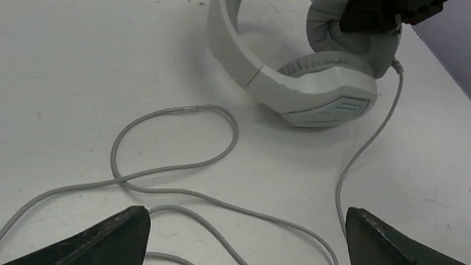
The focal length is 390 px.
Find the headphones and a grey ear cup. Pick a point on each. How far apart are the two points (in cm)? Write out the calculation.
Headphones: pixel (322, 89), depth ~ 37.2 cm
Grey ear cup: pixel (318, 62), depth ~ 38.4 cm
Gap in the image plane ~ 3.0 cm
Depth gap = 38.4 - 37.2 = 1.2 cm
Total distance = sqrt(gap in the image plane**2 + depth gap**2) = sqrt(3.0**2 + 1.2**2) = 3.2 cm
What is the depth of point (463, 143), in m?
0.565
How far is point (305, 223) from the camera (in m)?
0.385
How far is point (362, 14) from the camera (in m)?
0.397
